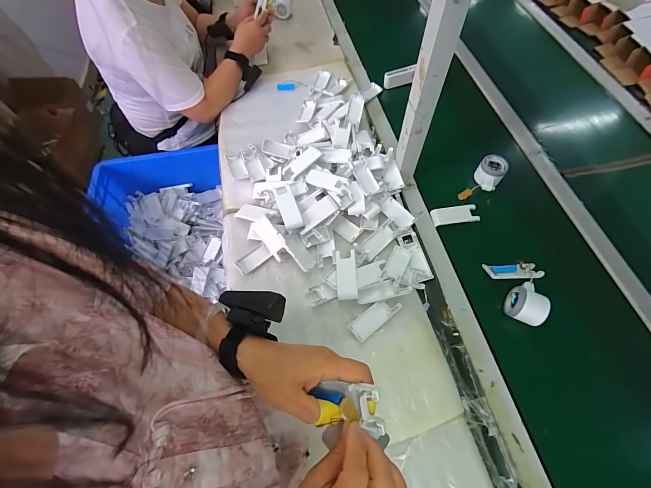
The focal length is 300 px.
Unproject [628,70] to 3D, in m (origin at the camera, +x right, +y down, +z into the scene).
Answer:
(0.880, -0.503, 0.884)

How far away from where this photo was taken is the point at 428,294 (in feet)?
1.936

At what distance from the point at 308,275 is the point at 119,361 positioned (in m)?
0.400

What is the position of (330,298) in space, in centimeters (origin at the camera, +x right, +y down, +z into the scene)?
(0.9, 10.6, 59.2)

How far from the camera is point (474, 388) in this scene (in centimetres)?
51.7

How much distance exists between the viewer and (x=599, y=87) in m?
0.907

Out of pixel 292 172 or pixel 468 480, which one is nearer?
pixel 468 480

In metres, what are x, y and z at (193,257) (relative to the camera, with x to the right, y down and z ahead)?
(-0.385, 0.039, 0.890)

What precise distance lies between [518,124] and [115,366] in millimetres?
990

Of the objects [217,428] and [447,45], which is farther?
[447,45]

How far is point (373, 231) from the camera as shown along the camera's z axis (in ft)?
2.139

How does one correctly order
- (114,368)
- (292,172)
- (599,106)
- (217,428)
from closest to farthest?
1. (114,368)
2. (217,428)
3. (292,172)
4. (599,106)

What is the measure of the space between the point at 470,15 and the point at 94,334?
1.534 metres

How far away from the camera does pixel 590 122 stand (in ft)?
2.898

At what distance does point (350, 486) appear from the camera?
0.231 m

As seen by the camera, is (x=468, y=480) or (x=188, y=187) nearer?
(x=468, y=480)

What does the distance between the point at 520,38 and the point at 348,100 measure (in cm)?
76.7

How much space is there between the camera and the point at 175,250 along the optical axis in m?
0.889

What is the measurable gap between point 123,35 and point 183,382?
948mm

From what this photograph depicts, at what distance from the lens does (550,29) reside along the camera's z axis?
3.416ft

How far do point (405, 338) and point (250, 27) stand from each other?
901mm

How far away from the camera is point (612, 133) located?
836 mm

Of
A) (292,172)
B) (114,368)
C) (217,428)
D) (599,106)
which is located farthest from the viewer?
(599,106)
